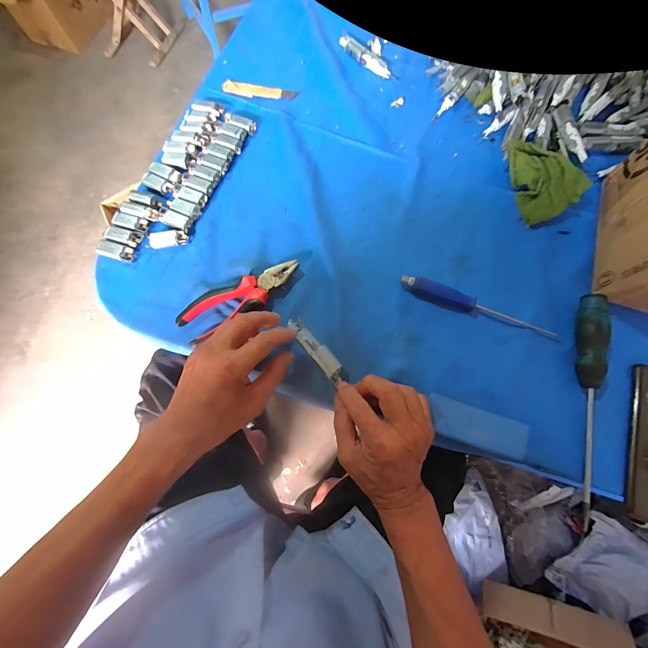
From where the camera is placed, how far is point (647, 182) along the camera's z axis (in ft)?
1.150

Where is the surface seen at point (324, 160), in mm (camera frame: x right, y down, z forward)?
(1, -235, 446)

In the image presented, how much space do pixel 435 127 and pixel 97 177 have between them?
4.084 ft

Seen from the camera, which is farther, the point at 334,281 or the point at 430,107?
the point at 430,107

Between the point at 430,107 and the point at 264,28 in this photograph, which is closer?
the point at 430,107

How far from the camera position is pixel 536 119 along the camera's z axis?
1.484 ft

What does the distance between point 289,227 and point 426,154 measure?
0.755 feet

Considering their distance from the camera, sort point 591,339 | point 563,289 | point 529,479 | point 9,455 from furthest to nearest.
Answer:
1. point 9,455
2. point 529,479
3. point 563,289
4. point 591,339

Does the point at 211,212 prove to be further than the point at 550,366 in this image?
Yes

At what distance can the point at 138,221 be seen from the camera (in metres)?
0.402

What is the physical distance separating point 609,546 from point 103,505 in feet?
3.135

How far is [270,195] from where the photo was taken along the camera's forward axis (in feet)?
1.409

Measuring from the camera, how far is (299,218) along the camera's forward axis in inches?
16.50

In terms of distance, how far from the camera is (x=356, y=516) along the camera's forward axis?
17.64 inches

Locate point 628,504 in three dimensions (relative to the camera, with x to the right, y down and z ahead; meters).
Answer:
(0.307, 0.181, 0.313)

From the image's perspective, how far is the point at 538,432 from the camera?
0.338m

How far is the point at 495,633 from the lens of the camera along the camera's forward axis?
73.3 cm

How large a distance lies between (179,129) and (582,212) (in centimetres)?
57.5

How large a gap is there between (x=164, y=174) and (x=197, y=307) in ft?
0.672

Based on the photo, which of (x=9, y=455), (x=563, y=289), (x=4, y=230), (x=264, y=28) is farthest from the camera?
(x=4, y=230)

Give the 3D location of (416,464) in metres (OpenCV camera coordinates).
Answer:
(0.092, 0.140, 0.310)

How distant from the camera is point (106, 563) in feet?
0.863

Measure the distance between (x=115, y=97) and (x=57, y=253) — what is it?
71.2 cm
